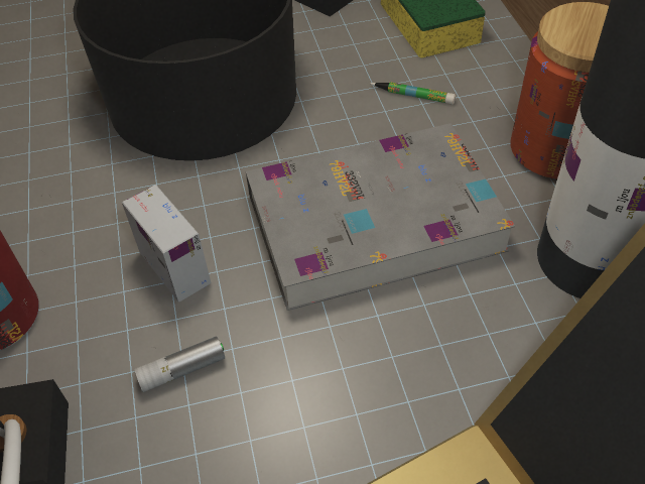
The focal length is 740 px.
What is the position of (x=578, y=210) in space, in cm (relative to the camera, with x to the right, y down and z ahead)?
(18.4, -2.3, 53.2)

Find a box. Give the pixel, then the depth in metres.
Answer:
[167,242], 0.558 metres

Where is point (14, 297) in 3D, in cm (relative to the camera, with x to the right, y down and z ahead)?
(-23.1, 4.2, 55.7)

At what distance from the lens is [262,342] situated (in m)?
0.57

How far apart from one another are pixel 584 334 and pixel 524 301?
0.467 feet

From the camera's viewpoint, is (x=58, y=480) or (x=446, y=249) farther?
(x=446, y=249)

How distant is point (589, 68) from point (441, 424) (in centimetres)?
29.6

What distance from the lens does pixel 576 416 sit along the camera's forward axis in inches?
17.80

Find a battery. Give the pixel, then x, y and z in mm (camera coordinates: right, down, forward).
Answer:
[179, 364], at (-105, 90, 546)

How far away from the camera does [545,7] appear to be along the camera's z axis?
6.782 feet

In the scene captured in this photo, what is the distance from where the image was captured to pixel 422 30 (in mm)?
767

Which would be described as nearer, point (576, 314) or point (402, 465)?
point (576, 314)

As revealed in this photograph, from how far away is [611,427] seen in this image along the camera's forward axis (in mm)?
435

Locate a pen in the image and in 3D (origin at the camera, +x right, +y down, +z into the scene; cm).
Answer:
(417, 92), at (9.6, -15.1, 74.7)

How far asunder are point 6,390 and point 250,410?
16.9 cm

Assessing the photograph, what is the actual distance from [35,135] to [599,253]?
538mm

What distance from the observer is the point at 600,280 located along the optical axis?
1.445ft

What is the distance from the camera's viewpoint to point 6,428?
1.436ft

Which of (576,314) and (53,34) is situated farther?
(53,34)

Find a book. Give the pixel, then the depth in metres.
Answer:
(375, 215), 0.611 metres

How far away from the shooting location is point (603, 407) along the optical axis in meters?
0.44
